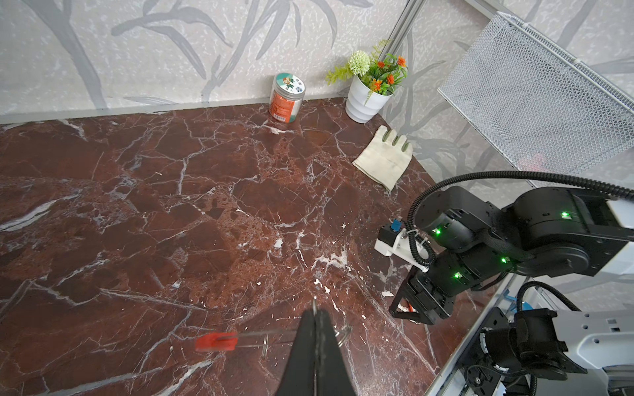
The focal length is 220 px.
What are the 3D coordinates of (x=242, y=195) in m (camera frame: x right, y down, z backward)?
(-0.151, -0.004, -0.458)

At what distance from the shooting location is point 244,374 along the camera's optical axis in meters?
0.316

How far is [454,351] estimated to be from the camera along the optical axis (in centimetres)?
44.3

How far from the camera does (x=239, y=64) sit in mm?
556

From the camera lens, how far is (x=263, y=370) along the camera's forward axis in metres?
0.326

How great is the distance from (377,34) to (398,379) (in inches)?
33.88

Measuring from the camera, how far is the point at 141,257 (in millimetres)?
345

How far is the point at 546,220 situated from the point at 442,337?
1.087ft

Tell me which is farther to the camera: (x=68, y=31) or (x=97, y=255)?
(x=68, y=31)

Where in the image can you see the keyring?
[260, 333]

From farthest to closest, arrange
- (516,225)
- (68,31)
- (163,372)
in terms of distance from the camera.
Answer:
(68,31)
(163,372)
(516,225)

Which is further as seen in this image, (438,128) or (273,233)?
(438,128)

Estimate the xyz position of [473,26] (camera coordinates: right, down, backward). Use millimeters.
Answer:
(426, -432, -599)

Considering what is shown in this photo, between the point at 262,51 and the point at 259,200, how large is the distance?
1.196ft

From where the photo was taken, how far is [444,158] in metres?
0.743

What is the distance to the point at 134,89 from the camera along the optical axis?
474 mm

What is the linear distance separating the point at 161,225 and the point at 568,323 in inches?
26.54

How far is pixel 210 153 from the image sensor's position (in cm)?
48.3
